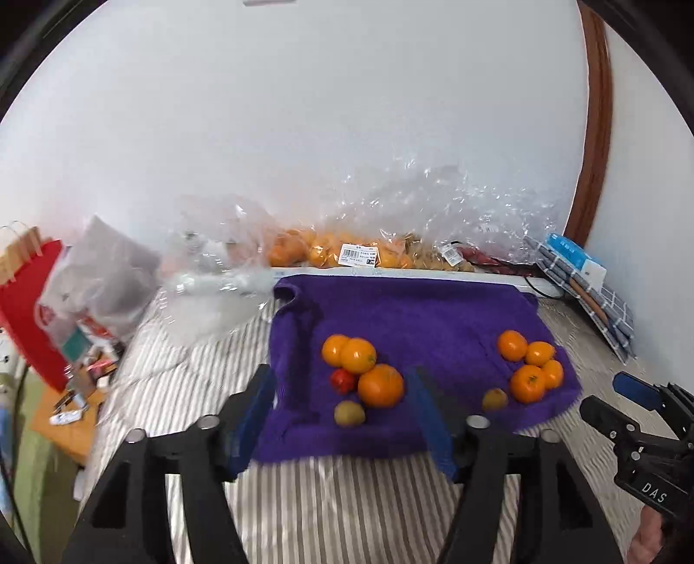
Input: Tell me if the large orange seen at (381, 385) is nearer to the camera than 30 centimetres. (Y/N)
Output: Y.
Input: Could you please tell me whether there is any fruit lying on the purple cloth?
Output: Yes, there is fruit lying on the purple cloth.
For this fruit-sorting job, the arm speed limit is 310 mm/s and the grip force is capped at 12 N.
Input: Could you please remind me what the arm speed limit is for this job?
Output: 310 mm/s
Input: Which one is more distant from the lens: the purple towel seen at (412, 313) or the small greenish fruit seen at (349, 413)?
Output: purple towel
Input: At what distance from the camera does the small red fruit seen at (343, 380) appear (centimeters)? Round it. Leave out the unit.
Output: 23
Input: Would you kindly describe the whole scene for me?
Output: A purple cloth lies on a striped cover, with two groups of mostly orange fruit on it. Clear plastic bags of food are lined up behind it against a white wall, and a red bag and a white plastic bag are on the left. Black gripper parts are visible along the bottom and at the right edge.
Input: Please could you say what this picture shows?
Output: The picture shows black grippers in front of a purple cloth with groups of small fruit on it, with plastic bags of food behind.
